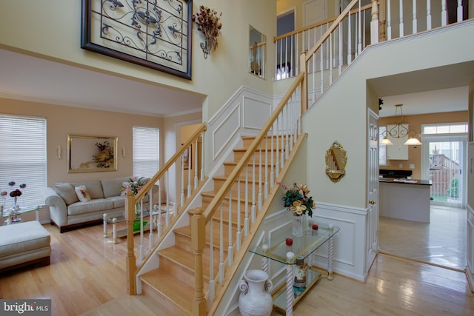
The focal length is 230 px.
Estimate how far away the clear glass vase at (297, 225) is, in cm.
256.4
